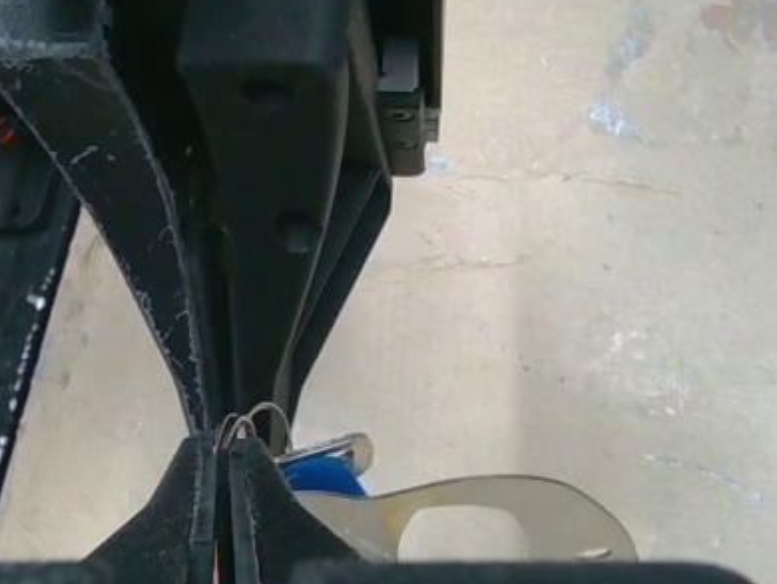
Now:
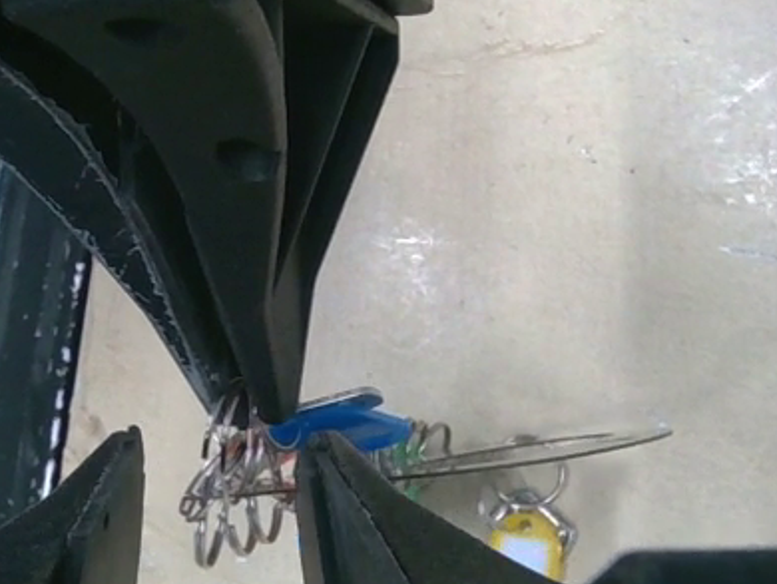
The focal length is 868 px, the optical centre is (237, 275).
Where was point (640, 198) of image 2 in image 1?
[570, 405]
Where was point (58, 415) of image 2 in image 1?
out of view
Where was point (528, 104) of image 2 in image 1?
[464, 312]
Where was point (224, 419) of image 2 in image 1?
moved
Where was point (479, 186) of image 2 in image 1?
[417, 385]
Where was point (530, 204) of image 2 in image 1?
[467, 405]
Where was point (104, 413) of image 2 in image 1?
out of view
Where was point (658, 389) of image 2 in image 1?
out of view
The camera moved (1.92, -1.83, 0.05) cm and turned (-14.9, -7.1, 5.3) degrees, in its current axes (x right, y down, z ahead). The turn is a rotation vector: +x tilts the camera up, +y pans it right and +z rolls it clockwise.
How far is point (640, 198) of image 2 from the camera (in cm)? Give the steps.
Same point in image 1: (570, 405)
Lens distortion: small
Corrected for the turn = (570, 405) rotated by (14.9, 7.1, -5.3) degrees = (701, 140)
Parallax in x = 701 - 640 = 61 px
Pixels from centre = 701 - 237 = 464 px
Depth = (focal length × move right - pixels from centre × move ahead) / parallax = (868 × 1.92 - 464 × 0.05) / 61 = (1666.56 - 23.2) / 61 = 1643.36 / 61 = 26.9 cm
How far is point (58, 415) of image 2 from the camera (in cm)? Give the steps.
Same point in image 1: out of view, so can't triangulate
Estimated depth ≈ 38.8 cm
